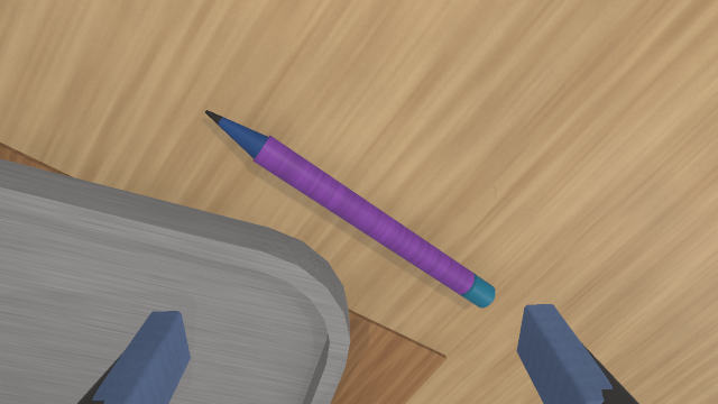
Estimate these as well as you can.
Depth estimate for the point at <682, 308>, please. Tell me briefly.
The depth at the point at <682, 308> is 171 mm.
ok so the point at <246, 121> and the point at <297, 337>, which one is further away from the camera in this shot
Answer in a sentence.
From the camera's viewpoint, the farther of the point at <246, 121> and the point at <297, 337> is the point at <297, 337>.
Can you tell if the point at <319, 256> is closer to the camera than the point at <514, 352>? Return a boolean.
true
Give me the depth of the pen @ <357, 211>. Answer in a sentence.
The distance from the camera to the pen @ <357, 211> is 134 mm.
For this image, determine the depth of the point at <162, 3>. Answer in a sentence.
The camera is separated from the point at <162, 3> by 115 mm.
